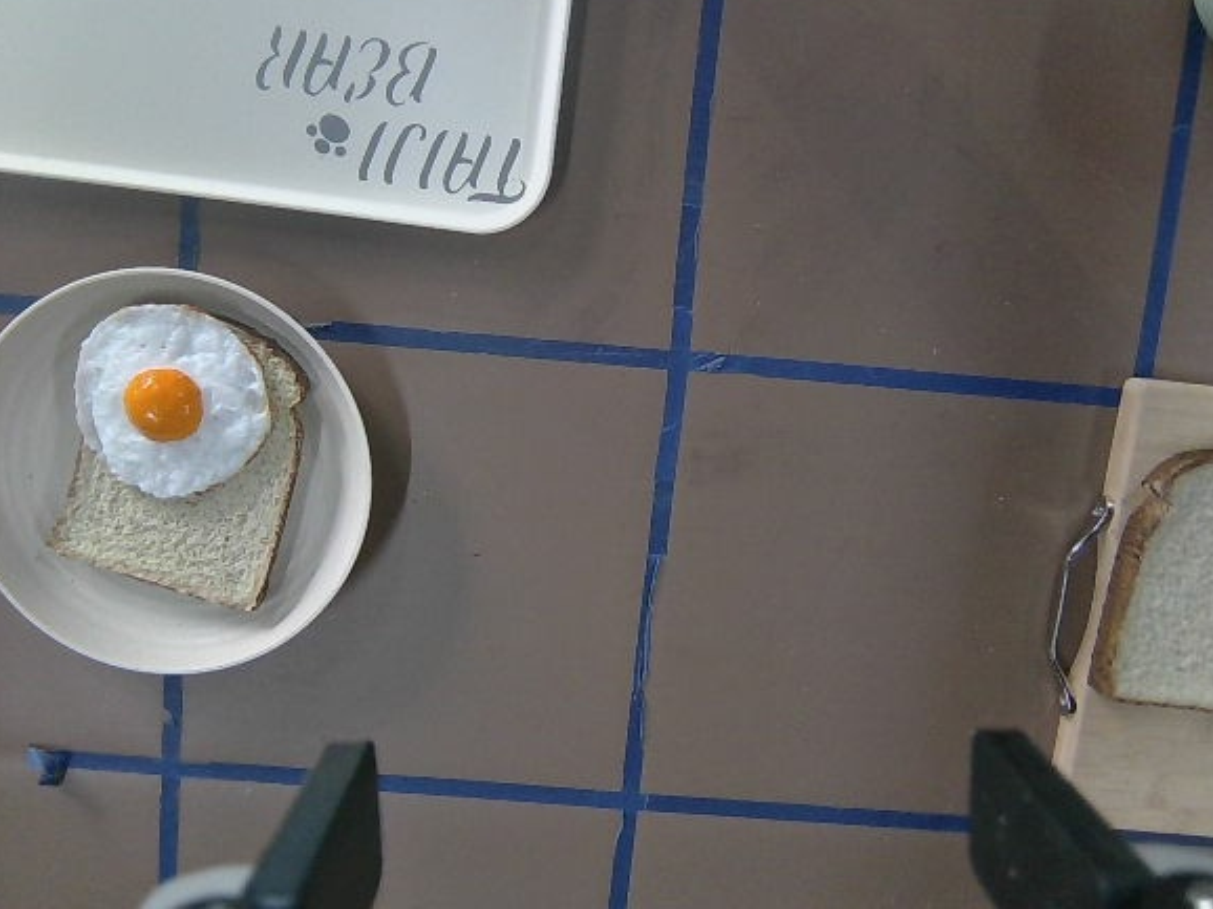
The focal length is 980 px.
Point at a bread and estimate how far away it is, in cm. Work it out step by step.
Location: (1182, 620)
Edge pixels: (1176, 456), (1176, 706)
Apparent size = 706 - 456 = 250 px
True size ≈ 12.8 cm
Distance from the camera = focal length × true size / apparent size = 980 × 12.8 / 250 = 50.2 cm
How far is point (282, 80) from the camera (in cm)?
46.6
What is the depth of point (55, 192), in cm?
47.3
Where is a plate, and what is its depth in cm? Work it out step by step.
Location: (15, 441)
Edge pixels: (162, 269), (162, 672)
Apparent size = 672 - 269 = 403 px
True size ≈ 19.8 cm
Distance from the camera = focal length × true size / apparent size = 980 × 19.8 / 403 = 48.1 cm
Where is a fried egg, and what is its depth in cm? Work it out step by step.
Location: (168, 385)
Edge pixels: (97, 326), (240, 468)
Apparent size = √((240 - 97)² + (468 - 326)²) = 202 px
True size ≈ 9.3 cm
Distance from the camera = focal length × true size / apparent size = 980 × 9.3 / 202 = 45.1 cm
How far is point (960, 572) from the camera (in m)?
0.508
